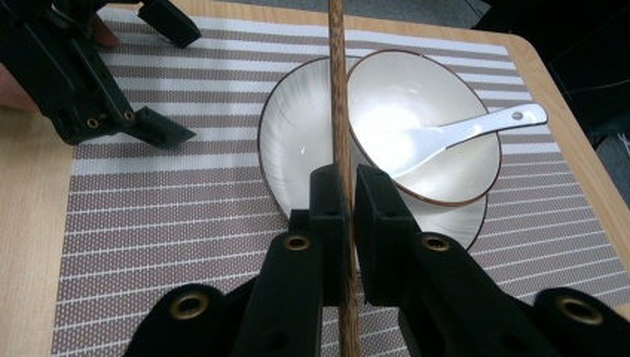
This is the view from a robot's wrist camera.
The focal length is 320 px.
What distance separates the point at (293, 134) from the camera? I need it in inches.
9.8

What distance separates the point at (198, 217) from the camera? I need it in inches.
8.4

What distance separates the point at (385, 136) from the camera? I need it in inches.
9.4

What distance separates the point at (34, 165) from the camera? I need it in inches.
7.8

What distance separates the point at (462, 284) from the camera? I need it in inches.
2.3

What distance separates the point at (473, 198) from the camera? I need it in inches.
7.4

